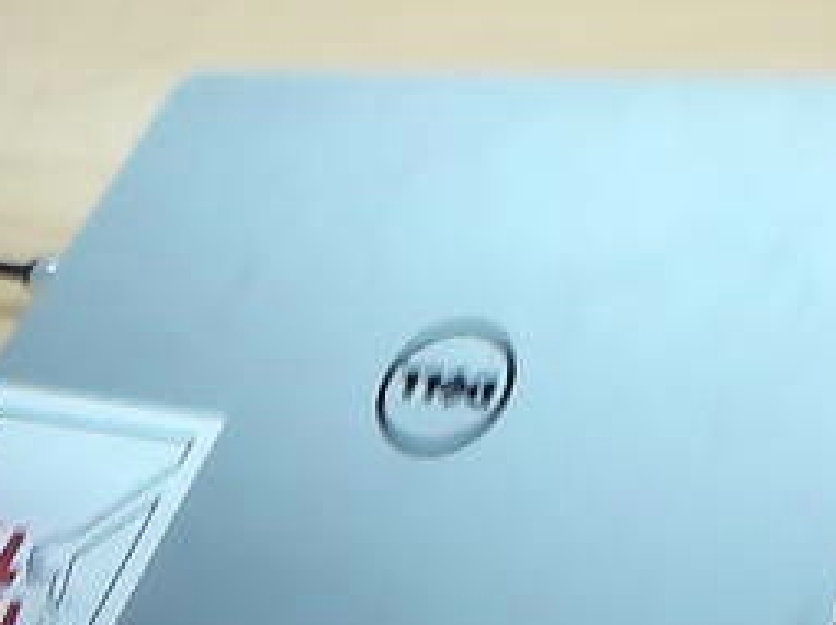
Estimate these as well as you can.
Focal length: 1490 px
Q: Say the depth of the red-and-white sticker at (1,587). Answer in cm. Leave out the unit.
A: 40.2
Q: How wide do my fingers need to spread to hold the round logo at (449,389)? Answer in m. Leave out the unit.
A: 0.041
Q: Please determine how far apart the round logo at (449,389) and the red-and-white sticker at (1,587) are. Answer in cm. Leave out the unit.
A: 13.2
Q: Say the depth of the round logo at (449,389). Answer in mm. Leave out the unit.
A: 395
